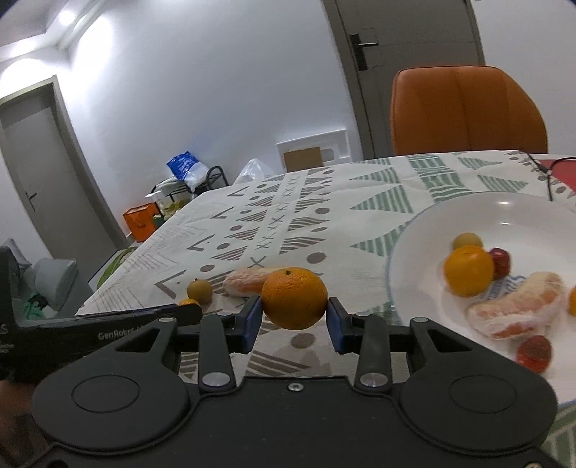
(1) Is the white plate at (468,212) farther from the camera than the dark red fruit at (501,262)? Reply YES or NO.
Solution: YES
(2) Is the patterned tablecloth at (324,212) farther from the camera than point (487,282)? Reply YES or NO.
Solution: YES
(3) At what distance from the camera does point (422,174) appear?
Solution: Roughly 33.8 centimeters from the viewpoint.
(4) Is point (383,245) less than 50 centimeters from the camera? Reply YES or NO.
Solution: YES
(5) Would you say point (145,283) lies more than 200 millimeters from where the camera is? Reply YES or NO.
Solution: YES
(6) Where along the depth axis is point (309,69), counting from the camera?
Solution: Roughly 134.9 centimeters from the viewpoint.
